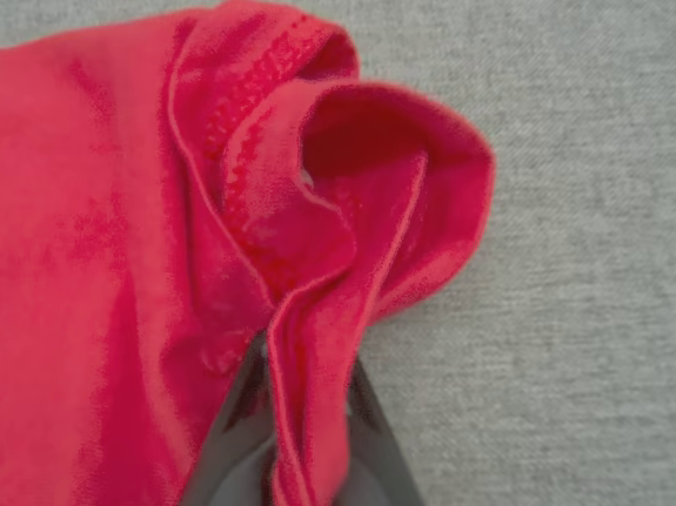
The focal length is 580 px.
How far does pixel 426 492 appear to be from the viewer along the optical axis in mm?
92

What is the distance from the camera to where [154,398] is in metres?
0.089

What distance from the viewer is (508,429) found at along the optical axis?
96 mm

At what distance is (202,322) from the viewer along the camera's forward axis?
0.094m

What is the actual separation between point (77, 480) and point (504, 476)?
68 mm

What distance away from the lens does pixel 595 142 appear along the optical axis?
0.120 metres

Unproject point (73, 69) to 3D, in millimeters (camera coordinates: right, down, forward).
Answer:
(-51, -36, 110)

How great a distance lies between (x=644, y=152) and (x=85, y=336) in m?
0.110

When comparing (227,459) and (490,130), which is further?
(490,130)

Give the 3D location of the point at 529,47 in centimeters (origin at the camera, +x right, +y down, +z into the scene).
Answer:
(4.0, -4.3, 13.1)

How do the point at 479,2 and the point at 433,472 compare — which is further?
the point at 479,2

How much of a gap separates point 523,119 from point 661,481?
0.231ft

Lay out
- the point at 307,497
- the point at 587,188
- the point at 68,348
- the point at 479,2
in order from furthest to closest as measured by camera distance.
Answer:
the point at 479,2 → the point at 587,188 → the point at 68,348 → the point at 307,497

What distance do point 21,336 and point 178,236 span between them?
0.032 metres

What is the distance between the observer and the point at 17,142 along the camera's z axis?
10.5cm

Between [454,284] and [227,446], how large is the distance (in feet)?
0.171

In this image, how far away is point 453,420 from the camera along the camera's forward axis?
0.096 meters

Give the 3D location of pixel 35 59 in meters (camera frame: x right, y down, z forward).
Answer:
(-0.060, -0.039, 0.112)

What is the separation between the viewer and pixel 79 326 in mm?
94

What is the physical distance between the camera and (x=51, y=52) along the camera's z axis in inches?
4.42

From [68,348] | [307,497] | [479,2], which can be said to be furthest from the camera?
[479,2]

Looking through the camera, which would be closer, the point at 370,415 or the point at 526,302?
the point at 370,415
